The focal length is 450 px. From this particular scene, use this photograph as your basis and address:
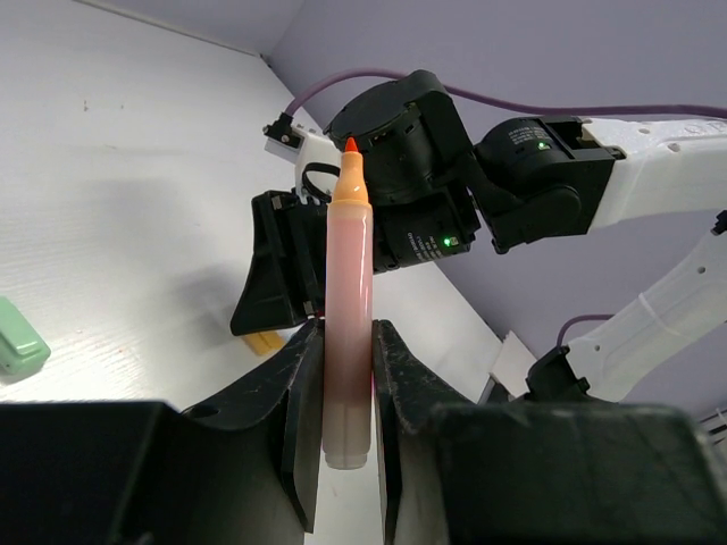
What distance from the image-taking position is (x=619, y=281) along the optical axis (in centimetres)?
72.6

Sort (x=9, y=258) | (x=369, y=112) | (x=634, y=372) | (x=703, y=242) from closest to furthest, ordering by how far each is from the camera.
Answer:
(x=369, y=112) < (x=9, y=258) < (x=703, y=242) < (x=634, y=372)

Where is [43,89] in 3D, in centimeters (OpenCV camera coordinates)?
(-29.8, -17.5, 40.6)

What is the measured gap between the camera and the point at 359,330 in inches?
4.99

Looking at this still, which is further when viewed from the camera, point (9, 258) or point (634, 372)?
point (634, 372)

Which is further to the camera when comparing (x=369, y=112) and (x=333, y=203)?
(x=369, y=112)

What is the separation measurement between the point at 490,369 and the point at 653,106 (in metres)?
0.443

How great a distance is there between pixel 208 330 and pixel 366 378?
0.300m

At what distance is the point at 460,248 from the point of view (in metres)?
0.293

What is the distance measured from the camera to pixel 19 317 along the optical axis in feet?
0.839

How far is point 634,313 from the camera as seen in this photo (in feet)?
1.407

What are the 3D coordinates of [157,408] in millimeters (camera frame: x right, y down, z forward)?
(-16, 10, 34)

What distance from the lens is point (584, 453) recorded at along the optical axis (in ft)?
0.104

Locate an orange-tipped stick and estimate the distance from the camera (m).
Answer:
[349, 251], 0.130 m

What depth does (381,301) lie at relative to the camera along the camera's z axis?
57.9cm

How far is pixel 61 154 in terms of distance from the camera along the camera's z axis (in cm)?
37.1

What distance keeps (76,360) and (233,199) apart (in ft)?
0.871

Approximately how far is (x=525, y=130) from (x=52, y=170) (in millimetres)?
362
